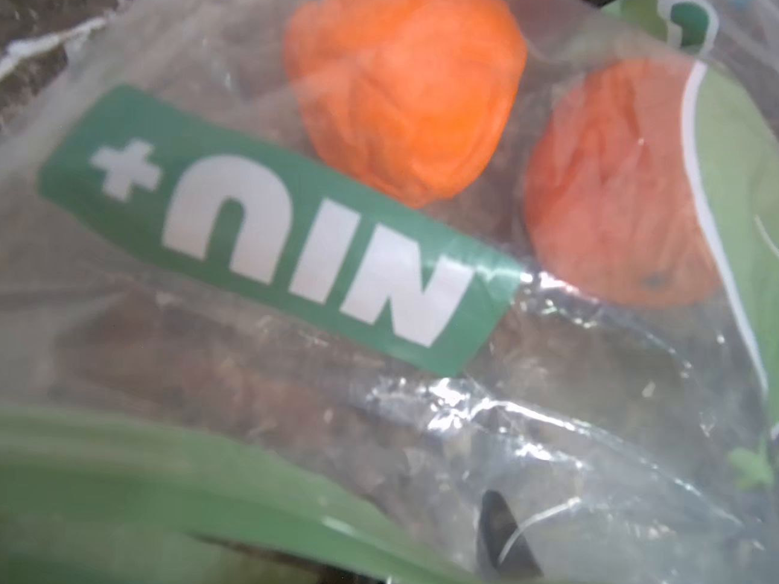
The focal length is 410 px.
### How much left-right adjustment before the fingers are lined up with the orange @ x=406, y=50?
Left by 0.6 centimeters

### As viewed from the wrist camera, by how much is the orange @ x=406, y=50 above or below the gripper's line?
Up by 9.1 centimeters

### I need the approach-axis distance from the fingertips to the orange @ x=406, y=50.
5.8 centimeters

